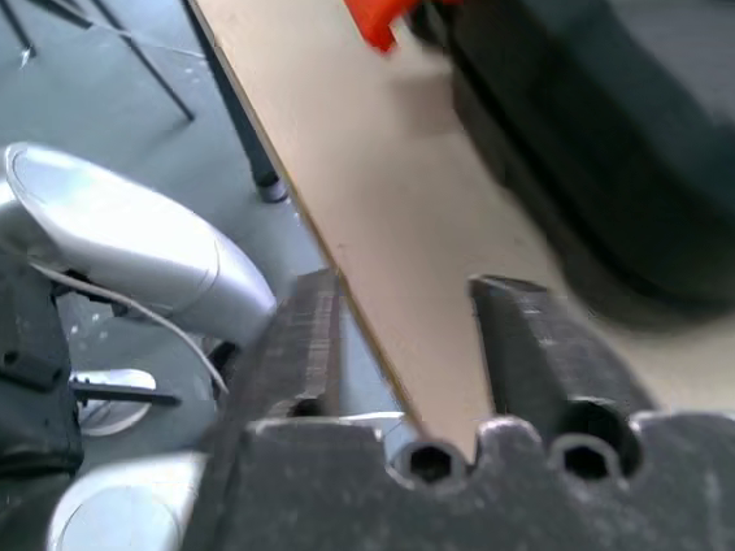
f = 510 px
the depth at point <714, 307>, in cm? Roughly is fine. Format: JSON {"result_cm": 14}
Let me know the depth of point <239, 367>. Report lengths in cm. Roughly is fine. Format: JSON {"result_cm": 8}
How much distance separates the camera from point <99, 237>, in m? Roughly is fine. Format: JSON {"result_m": 0.36}
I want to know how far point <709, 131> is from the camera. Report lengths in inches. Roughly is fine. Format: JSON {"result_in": 4}
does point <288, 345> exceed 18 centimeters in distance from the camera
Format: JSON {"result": false}
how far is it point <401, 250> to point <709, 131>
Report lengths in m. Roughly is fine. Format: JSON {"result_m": 0.09}
